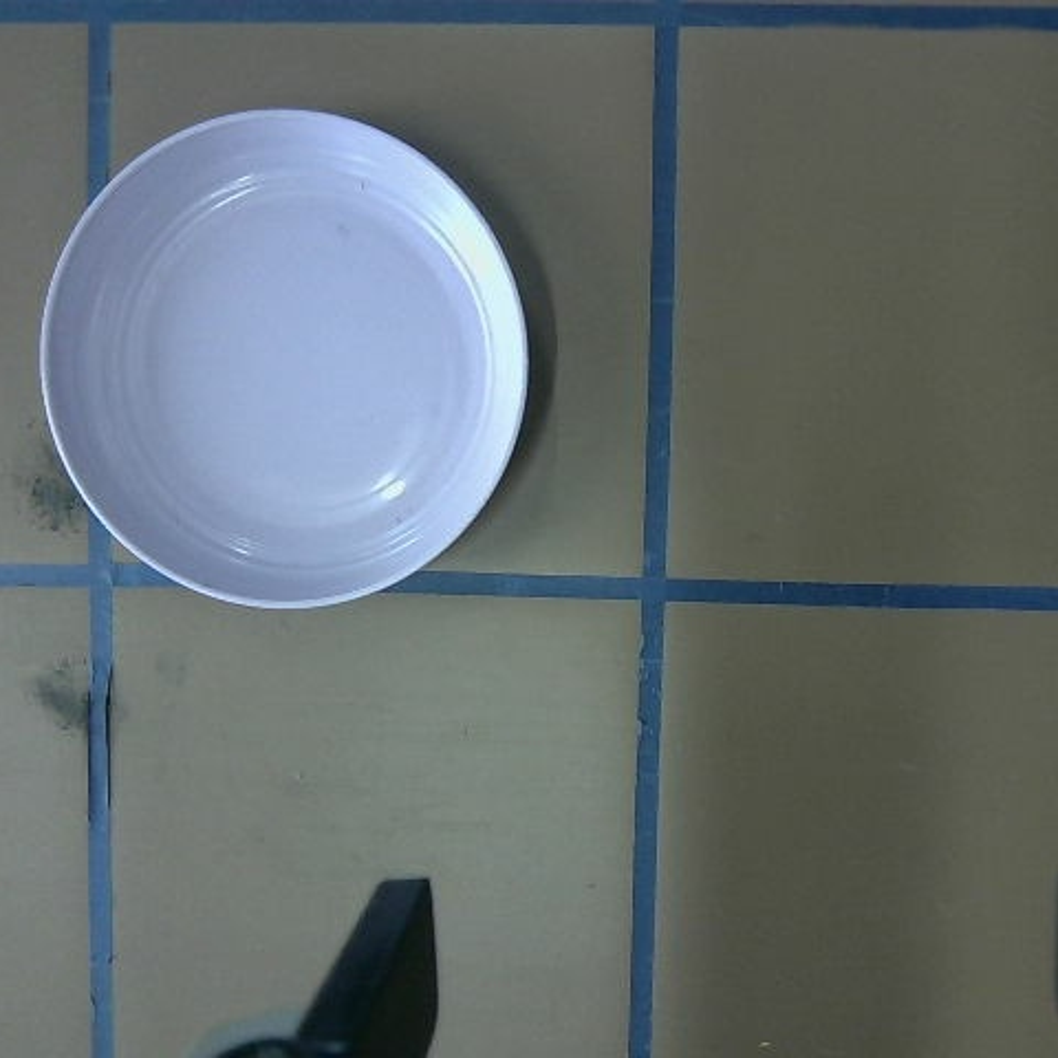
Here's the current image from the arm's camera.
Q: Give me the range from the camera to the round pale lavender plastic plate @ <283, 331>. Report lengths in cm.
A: 42.8 centimetres
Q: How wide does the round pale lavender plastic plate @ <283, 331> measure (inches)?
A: 7.7 inches
